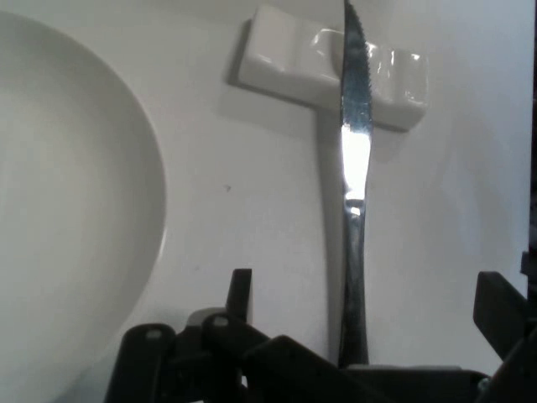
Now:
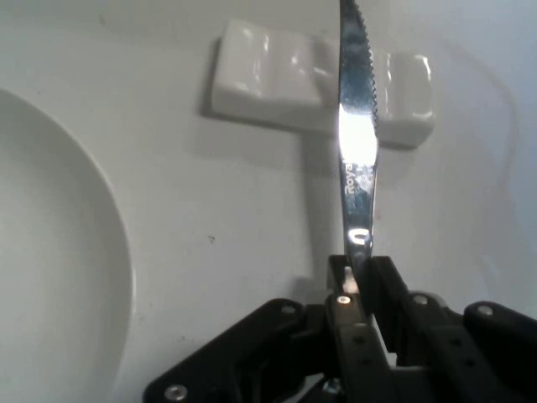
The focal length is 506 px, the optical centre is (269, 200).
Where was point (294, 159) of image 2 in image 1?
[305, 130]
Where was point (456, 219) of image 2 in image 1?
[438, 194]
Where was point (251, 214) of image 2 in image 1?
[266, 171]
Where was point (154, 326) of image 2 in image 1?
[179, 255]
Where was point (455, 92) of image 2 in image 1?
[444, 89]
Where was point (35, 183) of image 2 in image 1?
[85, 123]
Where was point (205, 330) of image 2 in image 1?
[222, 263]
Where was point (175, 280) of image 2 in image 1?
[199, 220]
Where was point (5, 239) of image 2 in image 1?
[55, 168]
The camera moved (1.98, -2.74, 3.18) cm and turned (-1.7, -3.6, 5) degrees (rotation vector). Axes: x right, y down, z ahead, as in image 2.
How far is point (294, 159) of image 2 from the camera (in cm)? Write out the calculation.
Same point in image 1: (305, 130)
Lens distortion: small
With the camera's turn undone = (305, 130) rotated by (1.7, 3.6, -5) degrees = (330, 110)
Disparity in y = 110 - 159 = -49 px
Pixels from centre = 110 - 200 = -90 px
Depth = (focal length · move down - pixels from centre · move ahead) / disparity = (506 · (-2.74) - (-90) · 3.18) / (-49) = (-1386.44 - (-286.2)) / (-49) = -1100.24 / (-49) = 22.5 cm
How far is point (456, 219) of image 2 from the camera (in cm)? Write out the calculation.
Same point in image 1: (438, 194)
Lens distortion: small
With the camera's turn undone = (438, 194) rotated by (1.7, 3.6, -5) degrees = (472, 162)
Disparity in y = 162 - 219 = -57 px
Pixels from centre = 162 - 200 = -38 px
Depth = (focal length · move down - pixels from centre · move ahead) / disparity = (506 · (-2.74) - (-38) · 3.18) / (-57) = (-1386.44 - (-120.84)) / (-57) = -1265.6 / (-57) = 22.2 cm
